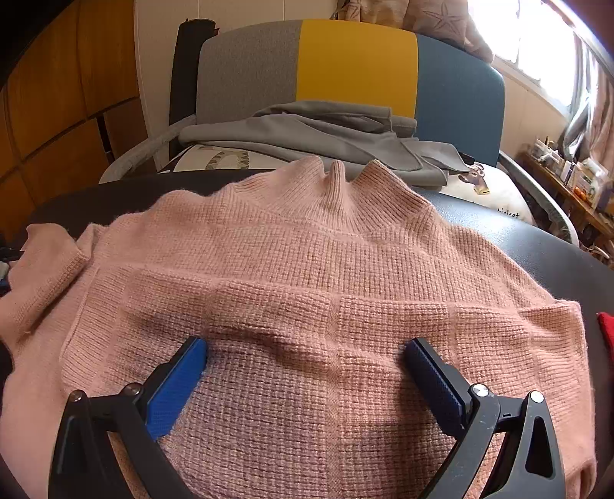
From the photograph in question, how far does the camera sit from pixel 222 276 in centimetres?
14.5

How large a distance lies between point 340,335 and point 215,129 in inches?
27.78

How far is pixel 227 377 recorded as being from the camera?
101 millimetres

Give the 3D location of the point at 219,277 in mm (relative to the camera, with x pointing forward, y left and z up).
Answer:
(137, 52, -6)

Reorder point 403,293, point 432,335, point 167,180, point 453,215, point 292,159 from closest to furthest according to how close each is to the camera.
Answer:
point 432,335, point 403,293, point 453,215, point 167,180, point 292,159

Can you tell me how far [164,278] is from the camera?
135 millimetres

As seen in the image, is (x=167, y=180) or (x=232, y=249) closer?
(x=232, y=249)

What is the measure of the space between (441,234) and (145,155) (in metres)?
0.720

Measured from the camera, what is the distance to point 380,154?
1.676 ft

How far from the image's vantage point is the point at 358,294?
0.139 m

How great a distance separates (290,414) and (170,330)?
0.262ft

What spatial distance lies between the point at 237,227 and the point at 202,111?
0.815 metres

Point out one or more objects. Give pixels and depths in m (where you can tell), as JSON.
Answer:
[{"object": "dark worktop", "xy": [537, 246]}, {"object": "pink knit sweater", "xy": [307, 269], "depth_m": 0.151}]

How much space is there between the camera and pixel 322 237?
0.173 metres

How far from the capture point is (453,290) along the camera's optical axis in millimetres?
141

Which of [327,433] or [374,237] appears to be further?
[374,237]

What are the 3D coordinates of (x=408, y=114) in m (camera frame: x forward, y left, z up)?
(0.594, -0.333, 0.493)

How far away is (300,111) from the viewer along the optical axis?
58.6cm
